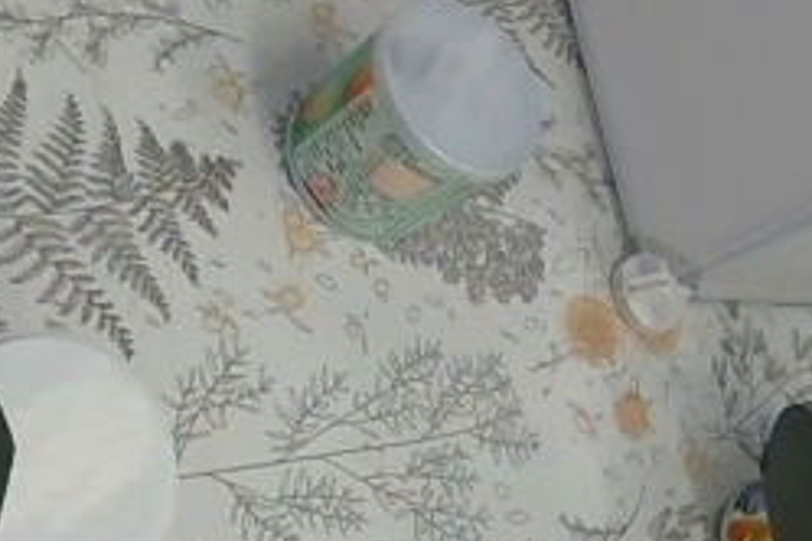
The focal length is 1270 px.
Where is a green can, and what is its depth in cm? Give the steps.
Pixel: (428, 118)
Endpoints: (316, 213), (514, 43)
Apparent span = √((514 - 316)² + (213 - 43)²) = 261 px
Physical span ≈ 9.3 cm
Depth = focal length × physical span / apparent span = 1270 × 9.3 / 261 = 45.3 cm
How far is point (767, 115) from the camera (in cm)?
51.0
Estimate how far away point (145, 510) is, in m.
0.30
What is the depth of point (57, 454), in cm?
29.4
